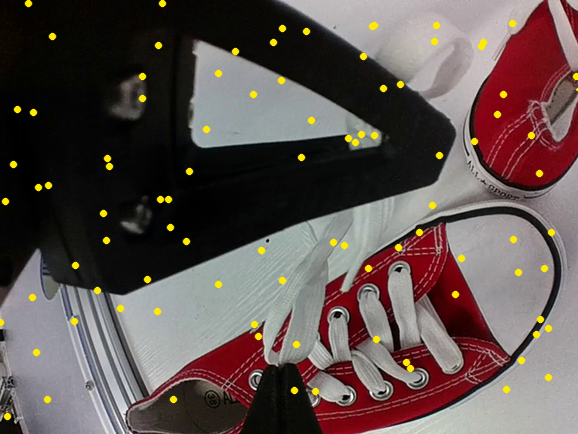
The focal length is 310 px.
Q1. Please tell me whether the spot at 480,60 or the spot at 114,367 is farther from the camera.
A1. the spot at 114,367

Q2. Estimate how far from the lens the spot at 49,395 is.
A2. 33.1 centimeters

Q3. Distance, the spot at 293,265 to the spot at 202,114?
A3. 16.1 centimeters

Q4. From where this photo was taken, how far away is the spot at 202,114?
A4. 26.3 centimeters

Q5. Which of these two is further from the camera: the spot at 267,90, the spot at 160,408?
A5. the spot at 267,90

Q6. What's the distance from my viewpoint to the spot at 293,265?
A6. 19.6 centimeters

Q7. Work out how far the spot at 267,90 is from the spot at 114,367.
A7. 29.5 centimeters

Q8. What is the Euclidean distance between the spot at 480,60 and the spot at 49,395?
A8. 64.0 centimeters

